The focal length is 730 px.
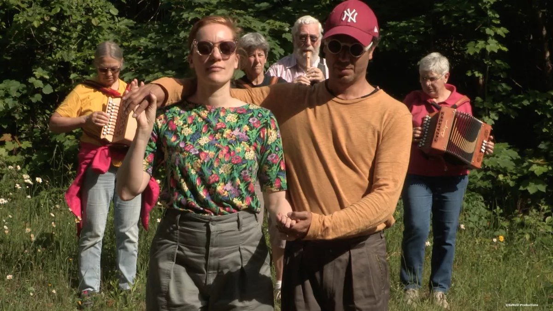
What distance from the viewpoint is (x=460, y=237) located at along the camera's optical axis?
24.0ft

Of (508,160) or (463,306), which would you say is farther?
(508,160)

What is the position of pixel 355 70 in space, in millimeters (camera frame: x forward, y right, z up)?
(2963, 321, 348)

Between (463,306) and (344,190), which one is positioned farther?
(463,306)

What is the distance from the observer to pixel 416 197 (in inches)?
223

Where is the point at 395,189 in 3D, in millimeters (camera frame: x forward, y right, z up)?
(2857, 468, -133)

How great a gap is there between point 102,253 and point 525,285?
359 centimetres

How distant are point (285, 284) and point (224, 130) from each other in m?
0.72

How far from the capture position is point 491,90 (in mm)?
8914

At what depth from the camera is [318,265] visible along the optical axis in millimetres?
3029

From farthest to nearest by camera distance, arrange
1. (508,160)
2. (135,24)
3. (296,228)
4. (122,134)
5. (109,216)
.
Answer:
(135,24) → (508,160) → (109,216) → (122,134) → (296,228)

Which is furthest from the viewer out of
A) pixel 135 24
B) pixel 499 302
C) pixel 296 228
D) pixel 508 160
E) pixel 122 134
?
pixel 135 24

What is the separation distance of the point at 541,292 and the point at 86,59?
6001mm

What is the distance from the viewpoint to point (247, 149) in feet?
9.66

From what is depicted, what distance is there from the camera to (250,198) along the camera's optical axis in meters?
2.98

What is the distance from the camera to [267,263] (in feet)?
10.2

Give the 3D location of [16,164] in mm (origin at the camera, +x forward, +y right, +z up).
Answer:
(8852, -3176, -107)

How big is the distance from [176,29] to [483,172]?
4.06m

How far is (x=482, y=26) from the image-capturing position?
8609 millimetres

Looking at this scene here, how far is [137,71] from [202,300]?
6.06 meters

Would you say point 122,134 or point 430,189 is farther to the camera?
point 430,189

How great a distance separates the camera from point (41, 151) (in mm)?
9016

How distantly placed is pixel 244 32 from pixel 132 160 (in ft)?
18.2
